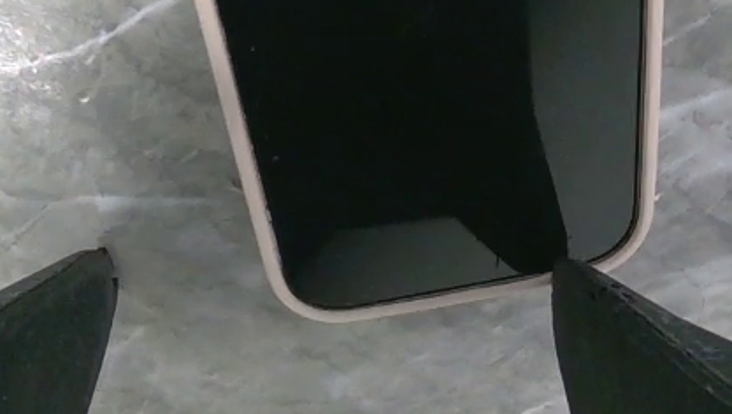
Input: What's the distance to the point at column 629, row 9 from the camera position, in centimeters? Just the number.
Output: 13.4
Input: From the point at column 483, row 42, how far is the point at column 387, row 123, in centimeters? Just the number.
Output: 2.3
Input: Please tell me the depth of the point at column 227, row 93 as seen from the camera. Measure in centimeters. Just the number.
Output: 13.6
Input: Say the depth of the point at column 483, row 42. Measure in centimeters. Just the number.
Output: 13.4
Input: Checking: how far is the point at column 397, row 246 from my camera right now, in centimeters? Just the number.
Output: 15.2
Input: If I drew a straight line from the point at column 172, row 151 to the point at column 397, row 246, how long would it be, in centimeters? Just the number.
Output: 4.8
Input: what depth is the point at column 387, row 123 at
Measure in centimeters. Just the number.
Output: 14.0
